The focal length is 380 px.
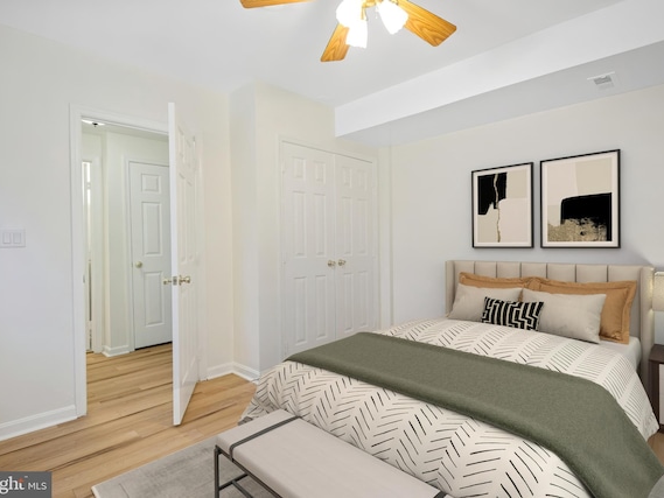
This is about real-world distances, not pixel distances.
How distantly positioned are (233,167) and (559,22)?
2628 millimetres

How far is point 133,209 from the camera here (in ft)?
13.8

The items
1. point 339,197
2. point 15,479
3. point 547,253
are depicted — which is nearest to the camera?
point 15,479

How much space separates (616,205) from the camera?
2.68 m

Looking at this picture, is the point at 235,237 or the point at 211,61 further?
the point at 235,237

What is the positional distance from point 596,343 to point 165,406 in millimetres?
2964

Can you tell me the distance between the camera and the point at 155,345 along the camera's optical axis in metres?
4.38

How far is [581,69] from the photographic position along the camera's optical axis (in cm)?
229

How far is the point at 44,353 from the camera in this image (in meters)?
2.51

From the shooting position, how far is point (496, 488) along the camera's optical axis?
3.81 ft

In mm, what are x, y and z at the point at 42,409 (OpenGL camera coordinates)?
(-1855, -1034, -2494)

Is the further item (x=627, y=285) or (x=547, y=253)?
(x=547, y=253)

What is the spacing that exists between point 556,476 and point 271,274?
2484mm

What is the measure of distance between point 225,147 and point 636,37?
300cm

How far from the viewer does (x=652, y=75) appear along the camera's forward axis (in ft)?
7.72

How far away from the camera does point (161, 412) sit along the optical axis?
2.70m

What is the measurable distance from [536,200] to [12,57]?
381cm

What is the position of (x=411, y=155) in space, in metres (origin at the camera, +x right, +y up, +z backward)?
(0.84, 0.98, -3.97)

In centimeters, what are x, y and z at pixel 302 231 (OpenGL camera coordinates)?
(-27, 16, -352)

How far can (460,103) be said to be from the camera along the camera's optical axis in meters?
2.84

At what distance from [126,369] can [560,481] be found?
3616 millimetres

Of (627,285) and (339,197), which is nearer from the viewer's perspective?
(627,285)

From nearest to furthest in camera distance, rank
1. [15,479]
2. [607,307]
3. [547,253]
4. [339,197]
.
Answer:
[15,479] → [607,307] → [547,253] → [339,197]
